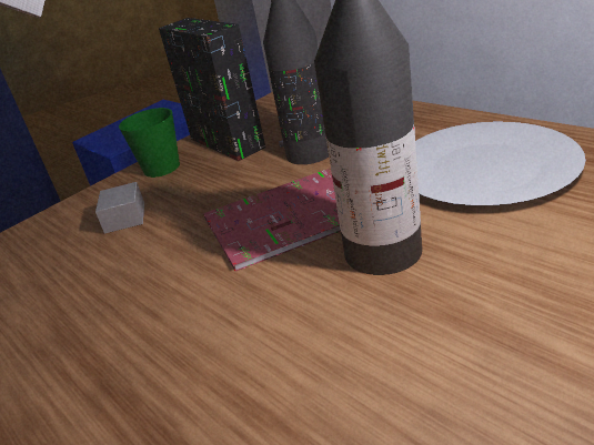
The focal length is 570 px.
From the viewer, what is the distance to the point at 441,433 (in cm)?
45.8

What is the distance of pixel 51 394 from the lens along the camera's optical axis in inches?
22.07

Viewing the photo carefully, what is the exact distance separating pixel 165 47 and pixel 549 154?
61.7 centimetres

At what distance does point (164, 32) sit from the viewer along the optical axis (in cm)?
94.0

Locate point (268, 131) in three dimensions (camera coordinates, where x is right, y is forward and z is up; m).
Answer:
(-0.053, 1.028, 0.163)

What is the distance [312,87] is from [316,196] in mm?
168

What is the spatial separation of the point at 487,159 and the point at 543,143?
7.3 centimetres

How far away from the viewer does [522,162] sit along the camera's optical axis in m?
0.777

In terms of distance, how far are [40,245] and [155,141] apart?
24.2 centimetres

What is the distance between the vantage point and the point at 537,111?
3.445 ft

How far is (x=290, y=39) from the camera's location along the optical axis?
79.1cm

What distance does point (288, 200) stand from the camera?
31.05 inches

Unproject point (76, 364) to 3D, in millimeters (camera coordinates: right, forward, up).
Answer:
(-236, 592, -152)

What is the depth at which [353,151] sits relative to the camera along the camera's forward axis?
0.559m

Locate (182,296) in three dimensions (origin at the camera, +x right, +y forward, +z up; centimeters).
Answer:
(-13.5, 66.1, -8.7)

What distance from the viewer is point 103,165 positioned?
2.213 meters
